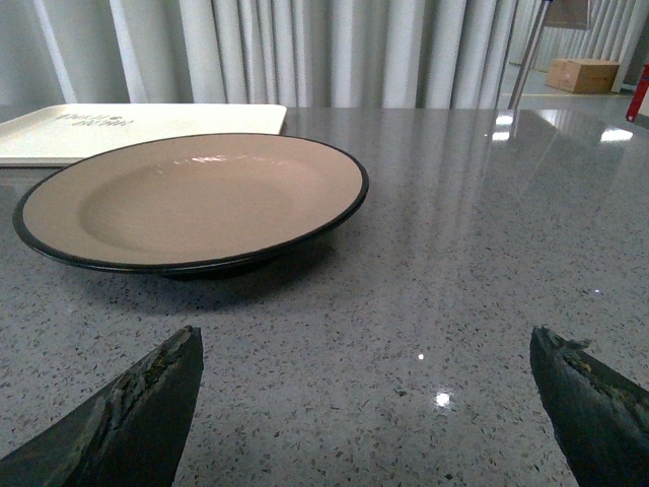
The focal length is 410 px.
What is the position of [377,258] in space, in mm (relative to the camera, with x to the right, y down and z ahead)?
(37, 7, 281)

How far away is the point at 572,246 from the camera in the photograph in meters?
0.301

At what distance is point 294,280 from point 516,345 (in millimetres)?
132

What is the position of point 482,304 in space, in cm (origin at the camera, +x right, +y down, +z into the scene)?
(9.3, 3.3, 23.8)

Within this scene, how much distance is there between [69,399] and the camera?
17.7 centimetres

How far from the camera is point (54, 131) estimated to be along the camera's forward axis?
54.6 centimetres

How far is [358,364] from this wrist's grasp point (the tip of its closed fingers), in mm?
102

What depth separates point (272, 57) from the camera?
68.0 centimetres

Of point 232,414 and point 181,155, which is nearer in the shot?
point 232,414

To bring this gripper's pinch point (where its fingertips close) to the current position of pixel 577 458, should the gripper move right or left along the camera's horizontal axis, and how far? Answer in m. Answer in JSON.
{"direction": "right", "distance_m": 0.045}

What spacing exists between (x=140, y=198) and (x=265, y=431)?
22.5 centimetres

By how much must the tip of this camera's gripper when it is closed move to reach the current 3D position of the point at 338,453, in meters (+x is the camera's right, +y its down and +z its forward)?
(-0.003, 0.058, 0.057)

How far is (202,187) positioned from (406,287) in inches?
7.63

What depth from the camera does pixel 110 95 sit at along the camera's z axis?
28.37 inches

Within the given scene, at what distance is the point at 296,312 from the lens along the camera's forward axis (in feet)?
0.751

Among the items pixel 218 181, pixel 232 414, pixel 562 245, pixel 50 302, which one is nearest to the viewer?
pixel 232 414

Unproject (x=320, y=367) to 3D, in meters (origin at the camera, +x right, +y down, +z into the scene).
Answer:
(-0.002, 0.058, 0.195)

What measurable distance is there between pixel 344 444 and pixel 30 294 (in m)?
0.207

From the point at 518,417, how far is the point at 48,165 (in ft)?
1.595

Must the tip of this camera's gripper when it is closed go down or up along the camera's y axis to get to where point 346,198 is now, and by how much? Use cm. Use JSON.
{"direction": "up", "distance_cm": 5.5}

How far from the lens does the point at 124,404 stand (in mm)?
70

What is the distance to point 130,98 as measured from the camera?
0.711 m

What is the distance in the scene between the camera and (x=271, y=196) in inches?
12.90

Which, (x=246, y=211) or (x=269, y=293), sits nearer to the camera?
(x=269, y=293)

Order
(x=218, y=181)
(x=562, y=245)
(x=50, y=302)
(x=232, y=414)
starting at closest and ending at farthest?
(x=232, y=414) < (x=50, y=302) < (x=562, y=245) < (x=218, y=181)

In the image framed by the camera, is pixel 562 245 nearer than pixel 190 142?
Yes

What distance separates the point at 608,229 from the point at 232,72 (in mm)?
599
